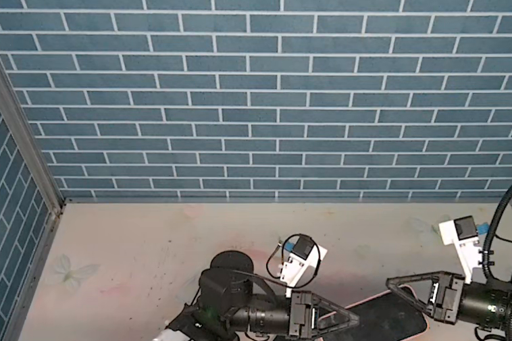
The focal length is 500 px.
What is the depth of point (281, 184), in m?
1.23
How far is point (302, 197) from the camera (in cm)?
126.9
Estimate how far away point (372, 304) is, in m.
0.72
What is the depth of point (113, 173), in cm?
121.6
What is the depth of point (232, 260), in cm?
65.0
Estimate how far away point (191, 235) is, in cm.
118.0
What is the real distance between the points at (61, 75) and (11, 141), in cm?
20.2
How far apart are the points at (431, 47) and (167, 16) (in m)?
0.51
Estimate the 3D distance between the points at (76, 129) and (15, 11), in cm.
26.7
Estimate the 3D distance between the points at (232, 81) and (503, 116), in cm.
59.4
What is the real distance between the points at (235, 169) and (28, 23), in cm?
51.2
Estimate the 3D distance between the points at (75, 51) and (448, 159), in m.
0.85
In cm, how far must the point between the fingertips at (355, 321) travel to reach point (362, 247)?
45.2
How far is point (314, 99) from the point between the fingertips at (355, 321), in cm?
53.4
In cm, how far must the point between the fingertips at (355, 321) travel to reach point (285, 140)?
54.8
